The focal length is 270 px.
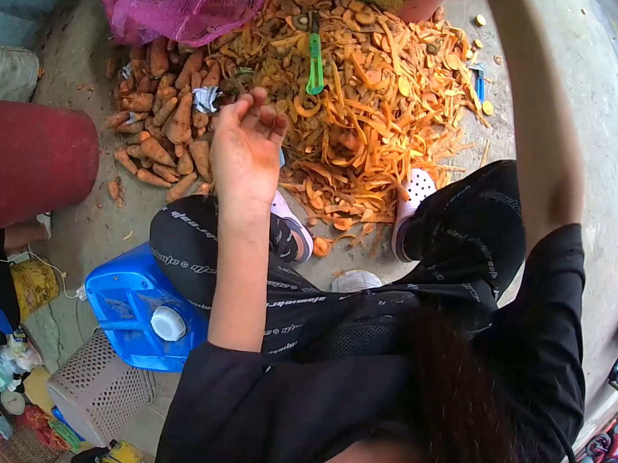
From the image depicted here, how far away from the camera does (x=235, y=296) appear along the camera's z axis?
28.1cm

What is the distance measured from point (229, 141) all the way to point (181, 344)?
44.4 cm

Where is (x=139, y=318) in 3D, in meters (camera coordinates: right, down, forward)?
(-0.341, 0.183, 0.457)

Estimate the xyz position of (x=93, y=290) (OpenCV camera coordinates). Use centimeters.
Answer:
(-46.9, 13.7, 45.0)

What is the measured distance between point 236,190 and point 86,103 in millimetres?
1009

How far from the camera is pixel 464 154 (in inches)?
25.29

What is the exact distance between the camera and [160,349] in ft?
1.55

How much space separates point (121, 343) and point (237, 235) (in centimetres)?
52.1

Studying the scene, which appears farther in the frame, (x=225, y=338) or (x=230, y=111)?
(x=225, y=338)

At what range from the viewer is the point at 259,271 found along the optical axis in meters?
0.29

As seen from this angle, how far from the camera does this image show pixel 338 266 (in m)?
0.75

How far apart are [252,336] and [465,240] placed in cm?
31.5

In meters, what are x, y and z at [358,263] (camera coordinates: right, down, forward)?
(0.136, 0.090, 0.747)

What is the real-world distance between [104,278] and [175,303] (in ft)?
0.55

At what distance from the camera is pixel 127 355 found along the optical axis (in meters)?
0.49

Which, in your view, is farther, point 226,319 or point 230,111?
point 226,319

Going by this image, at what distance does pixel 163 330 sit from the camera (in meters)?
0.44

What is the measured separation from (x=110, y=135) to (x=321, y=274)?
0.84 m

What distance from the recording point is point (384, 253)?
0.73 m

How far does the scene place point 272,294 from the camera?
36.8 centimetres
